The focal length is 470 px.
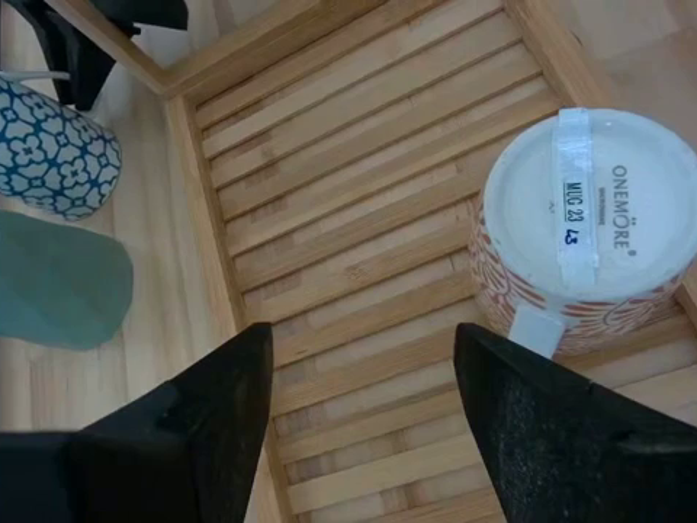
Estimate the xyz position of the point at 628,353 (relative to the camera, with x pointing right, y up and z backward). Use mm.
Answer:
(138, -46, -236)

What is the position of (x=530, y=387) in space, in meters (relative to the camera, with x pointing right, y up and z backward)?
(0.029, -0.020, -0.076)

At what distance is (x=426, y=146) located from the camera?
29.5cm

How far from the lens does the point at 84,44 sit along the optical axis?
0.340 m

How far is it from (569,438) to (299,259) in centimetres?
24.4

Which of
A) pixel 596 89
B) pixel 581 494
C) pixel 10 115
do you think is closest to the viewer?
pixel 581 494

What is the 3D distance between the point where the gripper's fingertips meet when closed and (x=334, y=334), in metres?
0.175

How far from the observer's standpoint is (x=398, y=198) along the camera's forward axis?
0.962 feet

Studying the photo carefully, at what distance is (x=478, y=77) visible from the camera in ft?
0.968

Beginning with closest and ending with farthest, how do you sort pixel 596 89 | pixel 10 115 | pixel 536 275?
pixel 536 275
pixel 596 89
pixel 10 115

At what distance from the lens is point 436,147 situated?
293mm

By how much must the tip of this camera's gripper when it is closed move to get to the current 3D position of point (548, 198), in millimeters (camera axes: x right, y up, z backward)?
(63, 42, -55)

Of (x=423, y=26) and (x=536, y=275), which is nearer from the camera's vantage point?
(x=536, y=275)

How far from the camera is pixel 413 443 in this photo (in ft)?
0.837

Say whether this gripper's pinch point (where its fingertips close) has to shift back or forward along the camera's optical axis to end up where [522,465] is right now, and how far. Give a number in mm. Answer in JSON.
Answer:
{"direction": "back", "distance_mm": 30}

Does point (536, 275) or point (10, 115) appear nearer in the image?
point (536, 275)

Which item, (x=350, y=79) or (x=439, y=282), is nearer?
(x=439, y=282)

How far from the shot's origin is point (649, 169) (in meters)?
0.156

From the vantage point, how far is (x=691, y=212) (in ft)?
0.486

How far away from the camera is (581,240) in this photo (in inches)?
6.21

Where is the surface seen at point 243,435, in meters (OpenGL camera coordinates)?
(-0.018, -0.030, -0.080)

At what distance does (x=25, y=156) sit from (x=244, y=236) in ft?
0.538

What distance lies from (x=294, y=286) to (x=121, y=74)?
26.5cm

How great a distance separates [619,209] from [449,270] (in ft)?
0.402

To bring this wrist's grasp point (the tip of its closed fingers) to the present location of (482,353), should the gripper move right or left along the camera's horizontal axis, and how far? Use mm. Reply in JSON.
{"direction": "right", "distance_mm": 20}

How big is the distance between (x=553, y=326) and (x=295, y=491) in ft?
0.585

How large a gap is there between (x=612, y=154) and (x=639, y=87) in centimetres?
14.6
